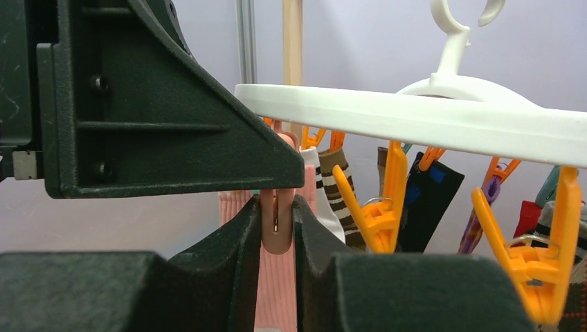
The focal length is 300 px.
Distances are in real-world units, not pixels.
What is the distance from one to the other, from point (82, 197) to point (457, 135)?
0.392ft

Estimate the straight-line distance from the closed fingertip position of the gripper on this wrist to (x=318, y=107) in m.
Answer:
0.052

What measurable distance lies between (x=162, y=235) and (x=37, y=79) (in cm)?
69.6

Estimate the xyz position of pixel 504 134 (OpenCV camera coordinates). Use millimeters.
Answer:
(67, -9, 92)

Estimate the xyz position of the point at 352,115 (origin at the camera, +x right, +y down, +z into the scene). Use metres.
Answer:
(0.024, -0.019, 0.117)

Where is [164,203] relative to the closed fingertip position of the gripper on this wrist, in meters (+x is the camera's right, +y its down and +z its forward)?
(-0.294, 0.072, 0.556)

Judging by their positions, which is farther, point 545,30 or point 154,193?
point 545,30

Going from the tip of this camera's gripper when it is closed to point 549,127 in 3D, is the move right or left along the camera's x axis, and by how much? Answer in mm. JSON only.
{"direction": "right", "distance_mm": 83}

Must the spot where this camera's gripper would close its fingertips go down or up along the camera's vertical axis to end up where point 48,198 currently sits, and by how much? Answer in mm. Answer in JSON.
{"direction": "down", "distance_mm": 42}

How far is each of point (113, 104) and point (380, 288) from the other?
101 mm

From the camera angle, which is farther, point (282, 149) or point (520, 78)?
point (520, 78)

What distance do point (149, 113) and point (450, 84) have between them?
0.216m

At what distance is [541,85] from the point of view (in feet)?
1.604

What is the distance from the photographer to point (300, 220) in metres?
0.109

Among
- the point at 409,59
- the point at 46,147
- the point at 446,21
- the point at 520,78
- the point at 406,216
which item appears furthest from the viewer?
the point at 409,59

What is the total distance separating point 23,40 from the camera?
8.8cm

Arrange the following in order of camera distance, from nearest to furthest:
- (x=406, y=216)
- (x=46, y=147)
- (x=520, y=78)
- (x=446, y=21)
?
1. (x=46, y=147)
2. (x=446, y=21)
3. (x=406, y=216)
4. (x=520, y=78)

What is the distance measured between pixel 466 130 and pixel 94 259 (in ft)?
0.339

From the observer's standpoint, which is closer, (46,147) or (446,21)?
(46,147)

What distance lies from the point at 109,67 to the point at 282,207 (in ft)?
0.271

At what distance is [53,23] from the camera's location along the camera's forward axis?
0.096 m

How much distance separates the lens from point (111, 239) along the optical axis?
62.0 cm

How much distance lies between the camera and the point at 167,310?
0.128 feet

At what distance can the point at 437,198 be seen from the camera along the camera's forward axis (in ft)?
1.216

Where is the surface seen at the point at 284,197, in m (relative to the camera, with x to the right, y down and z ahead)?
(-0.003, 0.015, 0.131)

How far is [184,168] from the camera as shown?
4.02 inches

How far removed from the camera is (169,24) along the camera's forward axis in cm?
9.9
